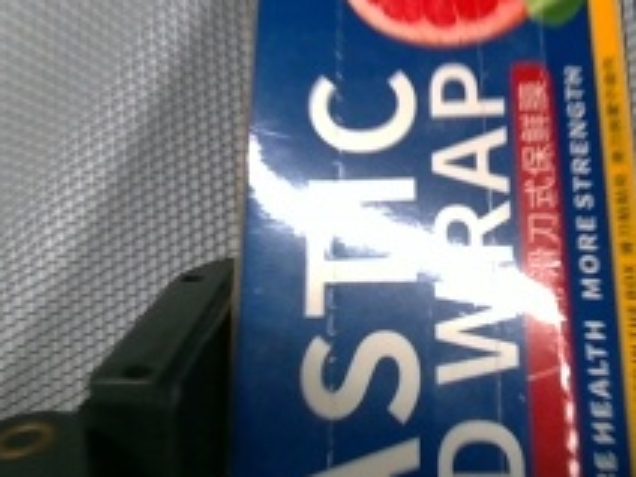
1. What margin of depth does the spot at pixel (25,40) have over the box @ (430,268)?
14.9 cm
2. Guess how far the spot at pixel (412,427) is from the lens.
6.6 cm
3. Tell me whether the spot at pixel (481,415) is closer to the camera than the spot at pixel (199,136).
Yes
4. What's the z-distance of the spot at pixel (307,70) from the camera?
7.9 cm
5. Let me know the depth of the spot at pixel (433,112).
7.5 cm
